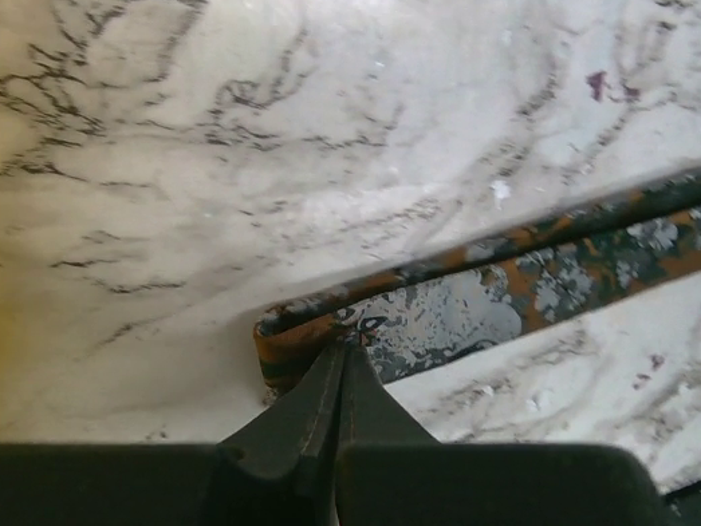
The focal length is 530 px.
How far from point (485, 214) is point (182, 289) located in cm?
9.4

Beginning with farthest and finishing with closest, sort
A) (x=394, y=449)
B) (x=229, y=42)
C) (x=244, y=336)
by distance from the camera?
1. (x=244, y=336)
2. (x=229, y=42)
3. (x=394, y=449)

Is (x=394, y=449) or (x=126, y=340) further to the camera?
(x=126, y=340)

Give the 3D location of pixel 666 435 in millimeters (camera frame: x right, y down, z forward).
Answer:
(163, 89, 259)

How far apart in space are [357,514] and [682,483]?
33.6cm

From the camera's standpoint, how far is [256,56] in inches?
4.93

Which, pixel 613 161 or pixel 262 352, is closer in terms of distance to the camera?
pixel 262 352

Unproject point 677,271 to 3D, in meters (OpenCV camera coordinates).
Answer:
(0.118, 0.003, 0.183)

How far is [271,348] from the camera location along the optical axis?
0.139m

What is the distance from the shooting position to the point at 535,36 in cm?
15.2

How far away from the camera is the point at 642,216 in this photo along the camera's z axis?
180mm

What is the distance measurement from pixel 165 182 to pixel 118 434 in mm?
71

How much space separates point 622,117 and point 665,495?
23.2cm

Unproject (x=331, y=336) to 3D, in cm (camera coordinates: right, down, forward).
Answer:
(-0.5, 2.0, 14.4)

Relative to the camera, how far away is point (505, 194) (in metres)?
0.167

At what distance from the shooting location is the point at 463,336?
6.28 inches

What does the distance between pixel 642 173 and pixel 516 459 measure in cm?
18.8

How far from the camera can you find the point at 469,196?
162mm

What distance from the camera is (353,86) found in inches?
5.37

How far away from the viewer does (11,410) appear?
13.0cm

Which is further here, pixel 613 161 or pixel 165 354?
pixel 613 161

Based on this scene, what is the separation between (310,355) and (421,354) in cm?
3.5

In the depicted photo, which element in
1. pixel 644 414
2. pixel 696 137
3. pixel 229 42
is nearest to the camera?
pixel 229 42
